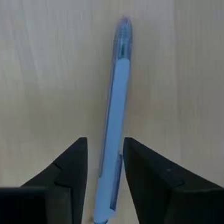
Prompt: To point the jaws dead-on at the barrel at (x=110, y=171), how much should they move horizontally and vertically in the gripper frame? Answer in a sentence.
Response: The end effector points straight at the barrel at (x=110, y=171) after shifting 0.7 cm right and 2.8 cm down.

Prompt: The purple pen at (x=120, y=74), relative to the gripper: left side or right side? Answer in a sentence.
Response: The lateral correction needed for the purple pen at (x=120, y=74) is to the right.

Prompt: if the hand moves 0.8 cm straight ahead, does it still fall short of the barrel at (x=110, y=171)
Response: Yes

